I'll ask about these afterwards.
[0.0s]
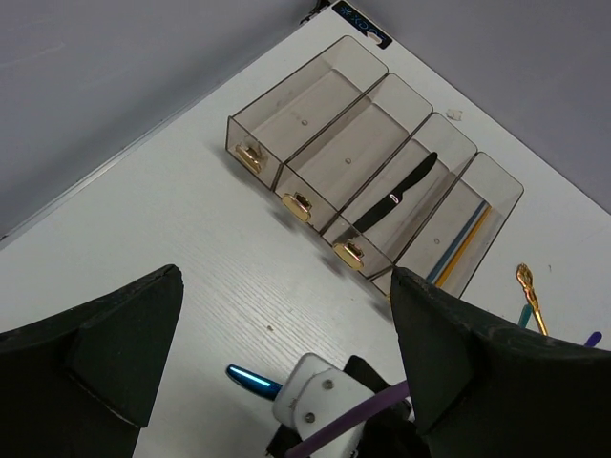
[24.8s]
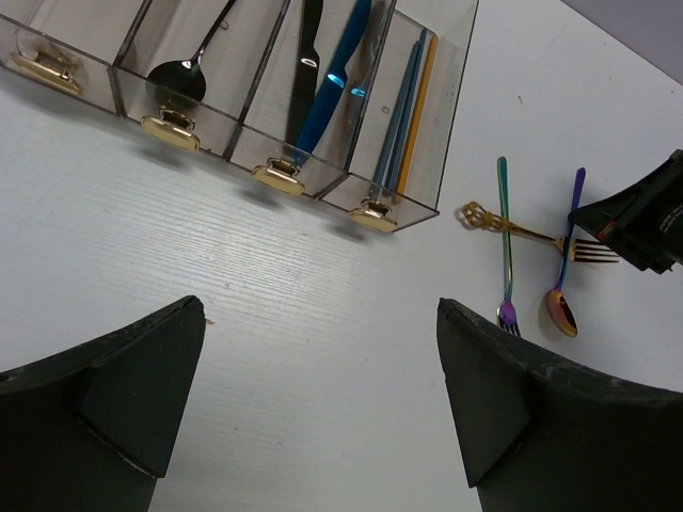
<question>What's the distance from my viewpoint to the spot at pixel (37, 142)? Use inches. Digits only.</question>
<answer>11.1</answer>
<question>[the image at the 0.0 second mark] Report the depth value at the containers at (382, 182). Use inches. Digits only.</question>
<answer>19.9</answer>
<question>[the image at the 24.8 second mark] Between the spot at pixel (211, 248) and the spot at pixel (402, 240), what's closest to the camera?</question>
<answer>spot at pixel (211, 248)</answer>
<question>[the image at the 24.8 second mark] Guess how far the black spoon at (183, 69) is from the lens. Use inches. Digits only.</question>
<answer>12.3</answer>
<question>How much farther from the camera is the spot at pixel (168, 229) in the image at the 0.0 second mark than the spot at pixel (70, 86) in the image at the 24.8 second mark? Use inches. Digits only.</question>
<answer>5.5</answer>
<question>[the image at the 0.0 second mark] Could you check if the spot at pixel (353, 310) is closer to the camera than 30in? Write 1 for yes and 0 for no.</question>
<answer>1</answer>
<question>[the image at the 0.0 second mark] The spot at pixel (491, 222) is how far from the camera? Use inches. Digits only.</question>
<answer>20.5</answer>
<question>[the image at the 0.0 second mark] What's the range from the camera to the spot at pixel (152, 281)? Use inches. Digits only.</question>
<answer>4.8</answer>
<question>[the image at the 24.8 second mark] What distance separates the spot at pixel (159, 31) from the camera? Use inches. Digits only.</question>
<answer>12.7</answer>
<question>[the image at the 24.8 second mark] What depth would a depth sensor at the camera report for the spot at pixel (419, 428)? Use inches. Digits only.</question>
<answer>14.1</answer>
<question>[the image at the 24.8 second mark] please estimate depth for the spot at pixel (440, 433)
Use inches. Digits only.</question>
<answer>14.4</answer>
